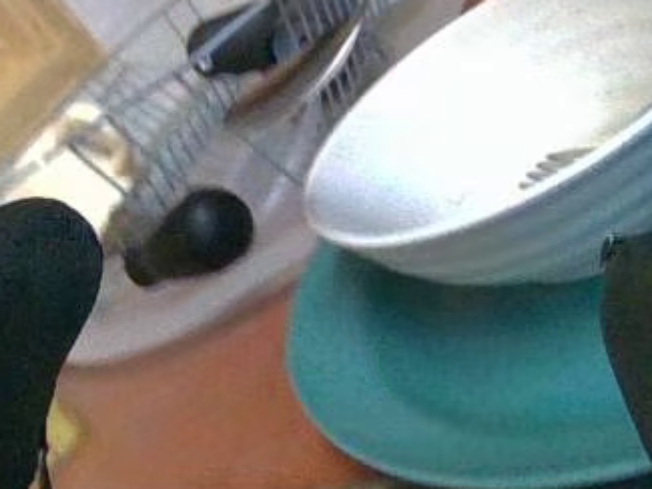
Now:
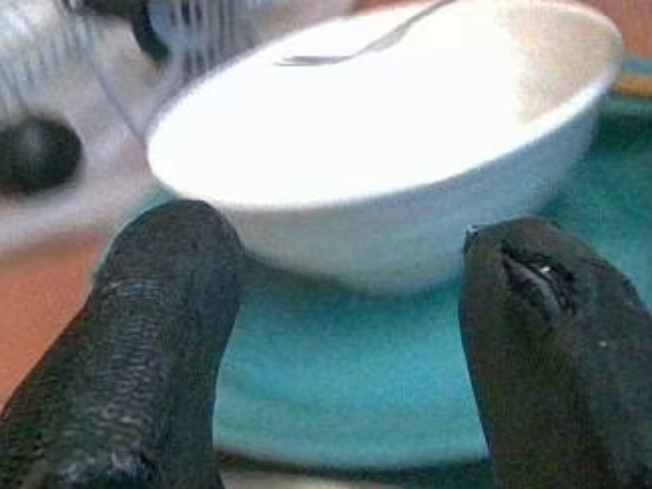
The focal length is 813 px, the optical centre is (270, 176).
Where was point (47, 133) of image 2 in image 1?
[213, 203]
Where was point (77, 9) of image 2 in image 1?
[211, 73]
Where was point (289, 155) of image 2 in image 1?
[444, 164]
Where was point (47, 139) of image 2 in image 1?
[214, 209]
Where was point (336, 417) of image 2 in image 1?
[558, 430]
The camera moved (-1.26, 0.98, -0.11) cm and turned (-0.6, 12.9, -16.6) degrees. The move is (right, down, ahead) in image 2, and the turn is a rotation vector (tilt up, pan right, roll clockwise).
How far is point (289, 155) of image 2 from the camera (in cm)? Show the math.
Match in image 1: (444, 164)
Lens distortion: small
With the camera's turn undone = (444, 164) rotated by (0.6, -12.9, 16.6) degrees = (258, 179)
Disparity in x = 258 - 289 = -31 px
Pixels from centre = 258 - 270 = -12 px
Depth = (focal length · move right - pixels from centre · move ahead) / disparity = (813 · (-1.26) - (-12) · (-0.11)) / (-31) = (-1024.38 - 1.32) / (-31) = -1025.7 / (-31) = 33.1 cm
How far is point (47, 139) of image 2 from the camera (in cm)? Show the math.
Match in image 1: (214, 209)
Lens distortion: small
With the camera's turn undone = (214, 209) rotated by (0.6, -12.9, 16.6) degrees = (20, 156)
Disparity in x = 20 - 47 = -27 px
Pixels from centre = 20 - 270 = -250 px
Depth = (focal length · move right - pixels from centre · move ahead) / disparity = (813 · (-1.26) - (-250) · (-0.11)) / (-27) = (-1024.38 - 27.5) / (-27) = -1051.88 / (-27) = 39.0 cm
